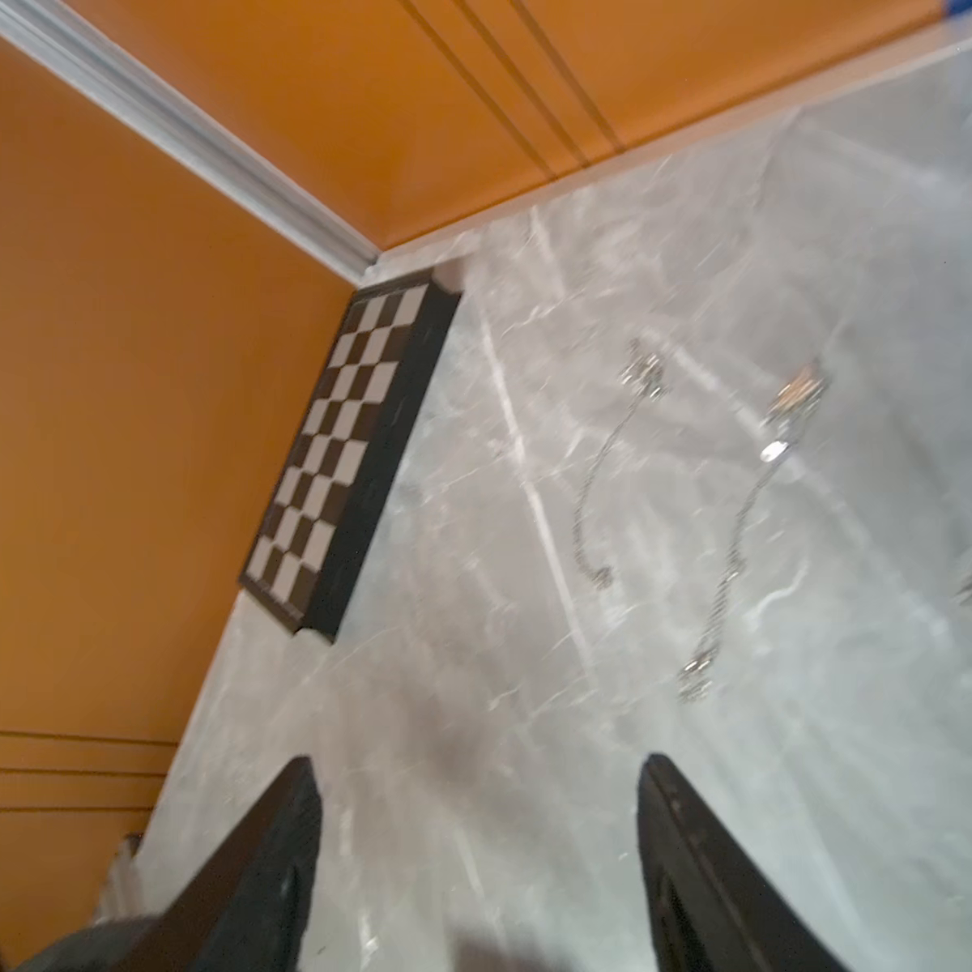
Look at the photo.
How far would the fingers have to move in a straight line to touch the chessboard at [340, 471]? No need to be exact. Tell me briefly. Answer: Around 403 mm to the chessboard at [340, 471].
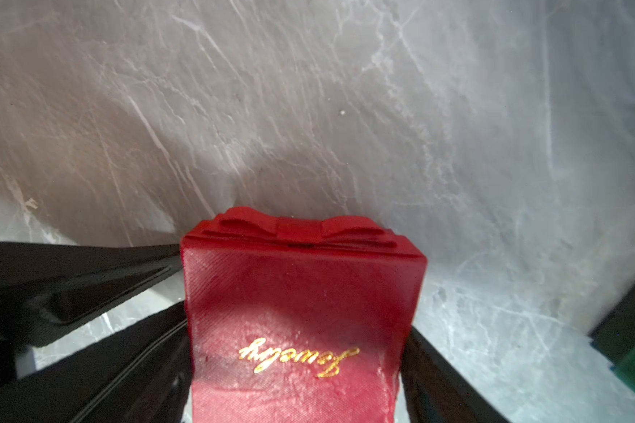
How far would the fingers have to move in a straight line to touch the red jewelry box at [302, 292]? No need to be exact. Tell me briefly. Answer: Around 23 mm to the red jewelry box at [302, 292].
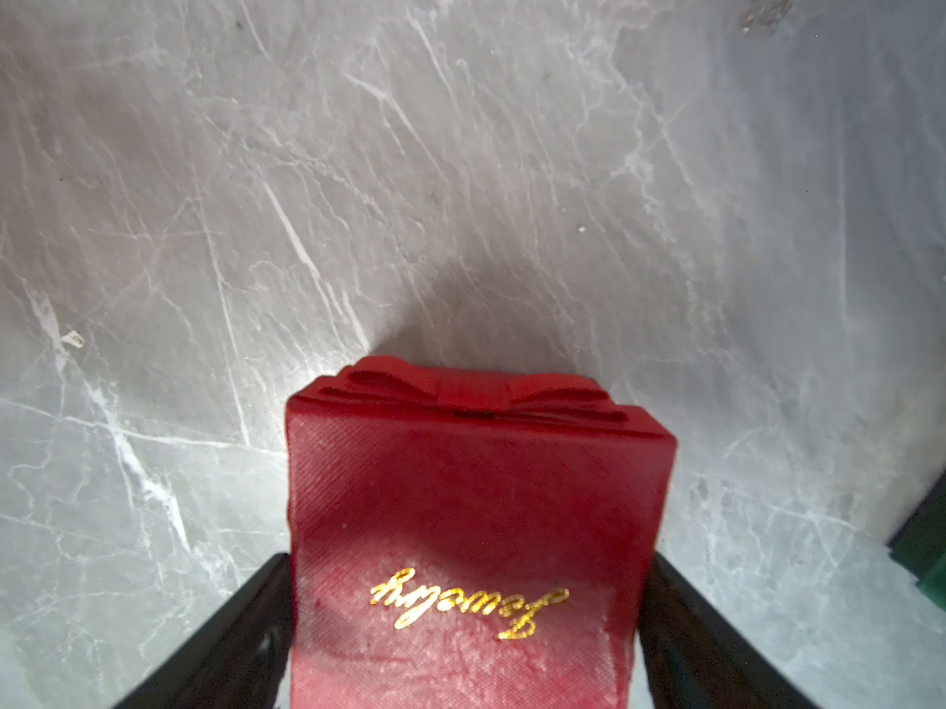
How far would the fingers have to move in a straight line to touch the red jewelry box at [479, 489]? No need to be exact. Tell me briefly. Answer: Around 26 mm to the red jewelry box at [479, 489].
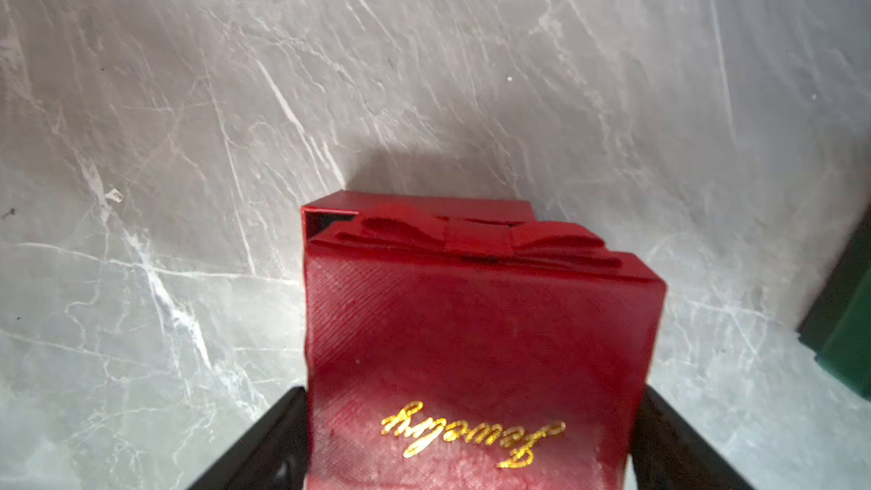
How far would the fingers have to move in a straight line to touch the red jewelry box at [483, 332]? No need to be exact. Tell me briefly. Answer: Around 23 mm to the red jewelry box at [483, 332].
